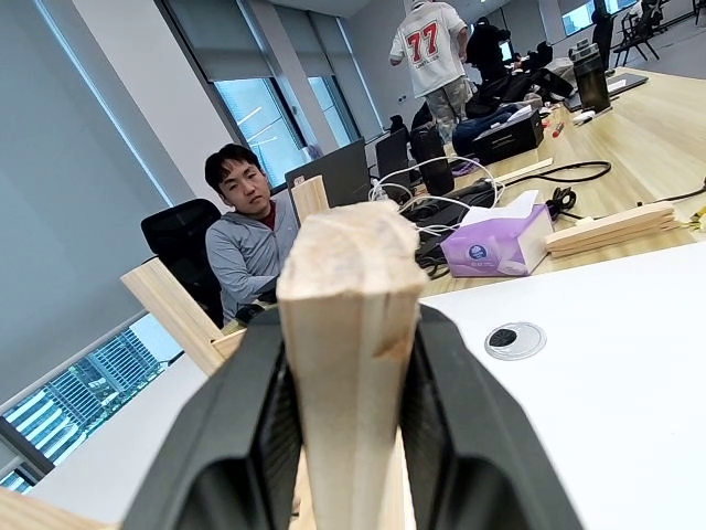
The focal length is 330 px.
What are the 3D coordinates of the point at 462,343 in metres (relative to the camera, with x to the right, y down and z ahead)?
(0.023, 0.013, 0.070)

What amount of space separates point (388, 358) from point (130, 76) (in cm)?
204.0

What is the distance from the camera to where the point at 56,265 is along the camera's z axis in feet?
4.78

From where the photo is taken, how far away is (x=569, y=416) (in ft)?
0.82

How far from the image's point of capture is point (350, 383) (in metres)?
0.07

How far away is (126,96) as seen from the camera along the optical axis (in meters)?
1.54

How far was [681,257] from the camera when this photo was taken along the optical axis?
33.4 cm

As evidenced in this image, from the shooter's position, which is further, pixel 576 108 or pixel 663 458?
pixel 576 108

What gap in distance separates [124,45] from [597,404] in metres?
2.14

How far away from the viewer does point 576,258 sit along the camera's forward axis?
43.0 centimetres

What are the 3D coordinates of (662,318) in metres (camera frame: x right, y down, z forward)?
(0.264, 0.029, 0.284)

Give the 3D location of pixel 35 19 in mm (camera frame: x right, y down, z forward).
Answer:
(-1469, -1226, 1480)

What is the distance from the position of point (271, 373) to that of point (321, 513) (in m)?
0.06

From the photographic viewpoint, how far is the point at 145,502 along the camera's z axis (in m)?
0.05

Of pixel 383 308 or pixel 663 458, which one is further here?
pixel 663 458

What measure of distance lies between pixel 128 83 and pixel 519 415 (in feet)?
6.69

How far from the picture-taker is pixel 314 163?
73.6cm

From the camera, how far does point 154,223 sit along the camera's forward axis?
1.38 metres

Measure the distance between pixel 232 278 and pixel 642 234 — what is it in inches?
42.29

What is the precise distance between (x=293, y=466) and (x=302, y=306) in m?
0.04

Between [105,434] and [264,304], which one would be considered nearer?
[105,434]

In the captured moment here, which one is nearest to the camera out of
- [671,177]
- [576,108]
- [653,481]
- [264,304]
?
[653,481]

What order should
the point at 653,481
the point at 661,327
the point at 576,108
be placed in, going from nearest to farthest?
the point at 653,481 < the point at 661,327 < the point at 576,108
